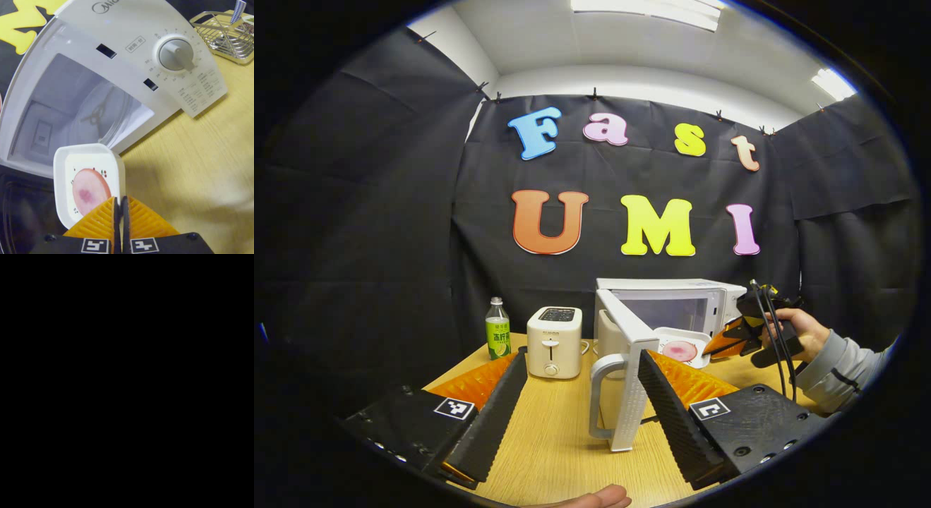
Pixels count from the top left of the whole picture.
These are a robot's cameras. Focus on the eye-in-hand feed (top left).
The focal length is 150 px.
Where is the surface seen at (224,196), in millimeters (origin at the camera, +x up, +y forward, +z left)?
(-98, 143, -130)

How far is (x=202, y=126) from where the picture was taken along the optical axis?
0.703 feet

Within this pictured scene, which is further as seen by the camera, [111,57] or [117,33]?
[111,57]

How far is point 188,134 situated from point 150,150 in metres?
0.079

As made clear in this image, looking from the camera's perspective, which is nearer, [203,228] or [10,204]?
[203,228]

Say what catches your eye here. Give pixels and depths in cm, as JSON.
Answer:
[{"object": "white dish", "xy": [88, 183], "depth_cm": 17.5}, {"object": "microwave oven", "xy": [114, 75], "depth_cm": 16.7}]

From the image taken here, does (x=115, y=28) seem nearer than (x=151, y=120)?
Yes

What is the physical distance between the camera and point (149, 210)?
0.344 ft

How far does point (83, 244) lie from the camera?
0.170 feet

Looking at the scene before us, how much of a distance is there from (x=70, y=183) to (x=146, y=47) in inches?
9.03

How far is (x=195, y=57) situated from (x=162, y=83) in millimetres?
52

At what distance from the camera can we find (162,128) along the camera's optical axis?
0.274 meters

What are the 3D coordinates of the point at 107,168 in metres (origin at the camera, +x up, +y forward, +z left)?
(-0.055, 0.167, 0.023)

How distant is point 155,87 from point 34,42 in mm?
160

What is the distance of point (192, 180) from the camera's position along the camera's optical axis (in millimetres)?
188

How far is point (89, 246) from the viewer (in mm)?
50

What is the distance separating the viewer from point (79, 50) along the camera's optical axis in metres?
0.127

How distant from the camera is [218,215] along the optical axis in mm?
133
